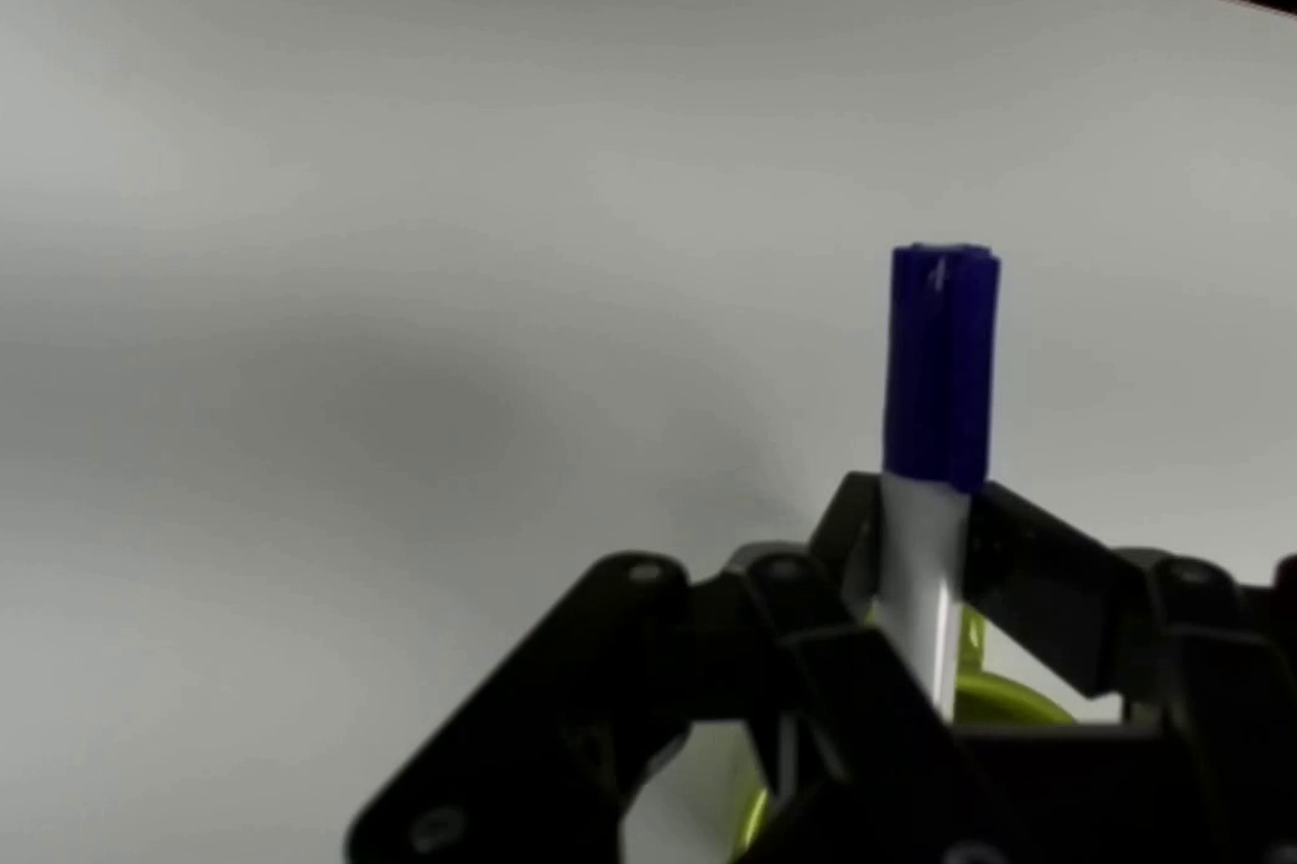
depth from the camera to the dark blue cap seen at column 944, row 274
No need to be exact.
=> 15 centimetres.
